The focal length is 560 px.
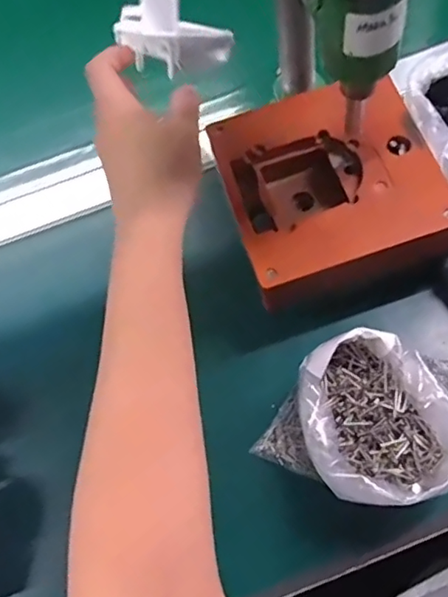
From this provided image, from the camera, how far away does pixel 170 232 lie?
0.334 m

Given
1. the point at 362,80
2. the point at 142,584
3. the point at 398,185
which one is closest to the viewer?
the point at 142,584

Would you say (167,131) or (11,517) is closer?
(167,131)

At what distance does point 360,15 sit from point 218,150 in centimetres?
17.9

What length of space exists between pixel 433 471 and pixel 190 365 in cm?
16.9

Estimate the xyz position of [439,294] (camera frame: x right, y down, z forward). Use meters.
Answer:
(0.166, -0.003, 0.421)

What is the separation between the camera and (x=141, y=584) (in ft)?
0.850

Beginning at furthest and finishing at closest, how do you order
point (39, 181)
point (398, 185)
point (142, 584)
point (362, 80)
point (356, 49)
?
1. point (39, 181)
2. point (398, 185)
3. point (362, 80)
4. point (356, 49)
5. point (142, 584)

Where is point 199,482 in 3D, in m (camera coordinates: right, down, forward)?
(-0.013, 0.101, 0.307)

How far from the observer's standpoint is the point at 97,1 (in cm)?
115.9

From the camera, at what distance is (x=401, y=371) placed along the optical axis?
0.365 meters

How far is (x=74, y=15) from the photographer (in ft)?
3.910

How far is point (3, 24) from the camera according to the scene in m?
1.217

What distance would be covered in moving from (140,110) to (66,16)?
39.68 inches

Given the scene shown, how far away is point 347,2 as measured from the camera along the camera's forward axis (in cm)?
27.2

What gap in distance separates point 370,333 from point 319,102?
0.187 meters

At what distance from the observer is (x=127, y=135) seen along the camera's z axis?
337 mm

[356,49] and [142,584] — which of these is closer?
[142,584]

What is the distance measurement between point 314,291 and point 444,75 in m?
0.208

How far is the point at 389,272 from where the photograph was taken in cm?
42.6

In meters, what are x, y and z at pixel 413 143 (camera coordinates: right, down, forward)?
(0.140, -0.114, 0.408)

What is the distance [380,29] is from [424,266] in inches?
7.38

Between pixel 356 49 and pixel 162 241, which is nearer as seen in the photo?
pixel 356 49
